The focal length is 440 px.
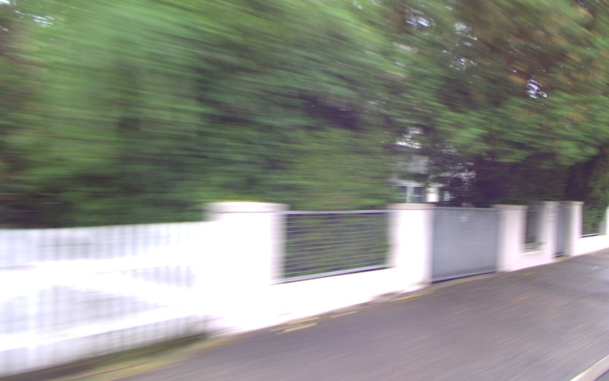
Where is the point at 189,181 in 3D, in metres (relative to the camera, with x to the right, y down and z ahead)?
(-1.15, -0.09, 4.63)

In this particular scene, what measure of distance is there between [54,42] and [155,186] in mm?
1854

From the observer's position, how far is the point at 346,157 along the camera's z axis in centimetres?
533

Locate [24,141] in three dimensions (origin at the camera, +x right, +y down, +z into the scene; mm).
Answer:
(-4891, -826, 8306)

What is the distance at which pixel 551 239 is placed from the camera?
8.75m

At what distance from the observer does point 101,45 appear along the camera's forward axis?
299 cm

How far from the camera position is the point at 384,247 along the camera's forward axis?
5.81 meters

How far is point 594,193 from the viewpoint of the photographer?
996cm

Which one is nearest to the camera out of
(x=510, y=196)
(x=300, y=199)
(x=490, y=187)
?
(x=300, y=199)

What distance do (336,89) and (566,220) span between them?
25.0ft

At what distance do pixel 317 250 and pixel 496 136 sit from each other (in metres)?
2.98

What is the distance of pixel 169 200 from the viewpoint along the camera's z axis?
5156 mm

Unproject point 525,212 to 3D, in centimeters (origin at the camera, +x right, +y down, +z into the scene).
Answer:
(420, 40, 810)

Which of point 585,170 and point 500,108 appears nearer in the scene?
point 500,108

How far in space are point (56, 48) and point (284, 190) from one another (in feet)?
7.67

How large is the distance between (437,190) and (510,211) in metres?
1.86

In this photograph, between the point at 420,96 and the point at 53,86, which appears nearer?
the point at 53,86

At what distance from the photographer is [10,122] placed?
881 cm

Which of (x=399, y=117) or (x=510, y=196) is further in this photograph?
(x=510, y=196)

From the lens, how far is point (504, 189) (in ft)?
28.6

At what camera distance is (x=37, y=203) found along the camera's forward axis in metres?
9.69

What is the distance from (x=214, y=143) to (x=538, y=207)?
680 cm

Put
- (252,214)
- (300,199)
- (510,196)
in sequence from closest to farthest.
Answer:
1. (252,214)
2. (300,199)
3. (510,196)
